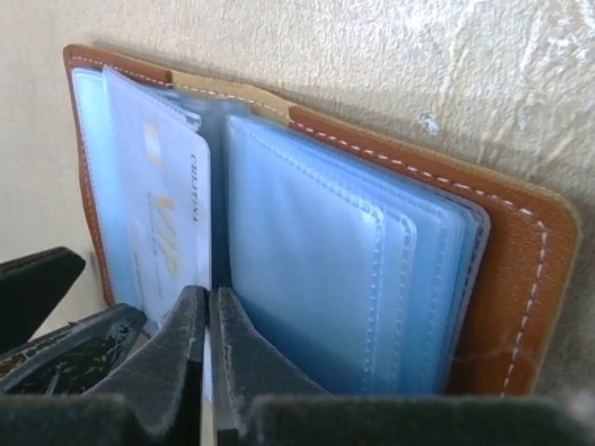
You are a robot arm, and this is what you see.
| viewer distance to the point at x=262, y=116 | 12.6 cm |
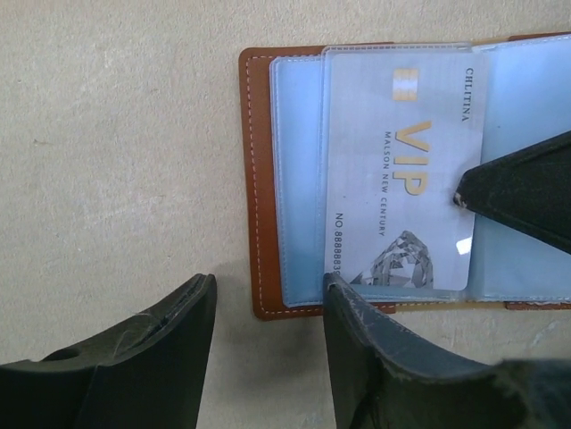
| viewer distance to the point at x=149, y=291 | 15.7 cm |
